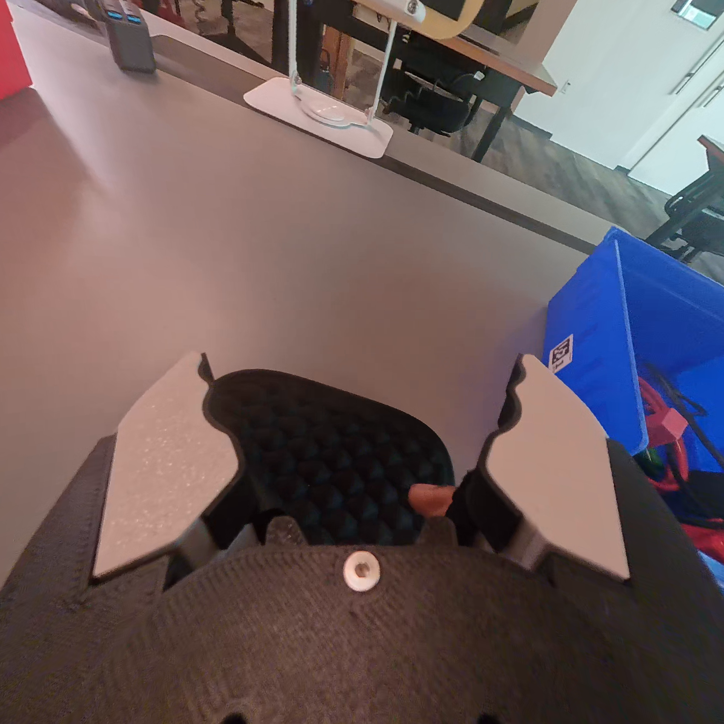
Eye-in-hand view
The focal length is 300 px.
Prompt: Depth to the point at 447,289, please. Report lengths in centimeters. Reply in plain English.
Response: Close to 35 centimeters.

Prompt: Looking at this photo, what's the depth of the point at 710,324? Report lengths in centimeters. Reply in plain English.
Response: Roughly 34 centimeters from the viewpoint.

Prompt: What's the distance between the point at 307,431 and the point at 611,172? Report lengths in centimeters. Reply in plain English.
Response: Estimated: 530 centimeters.

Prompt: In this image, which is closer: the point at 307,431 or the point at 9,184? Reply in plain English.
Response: Should be the point at 307,431.

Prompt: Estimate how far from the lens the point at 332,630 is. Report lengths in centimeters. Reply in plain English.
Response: About 4 centimeters.

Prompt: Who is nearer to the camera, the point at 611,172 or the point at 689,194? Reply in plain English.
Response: It looks like the point at 689,194 is nearer.

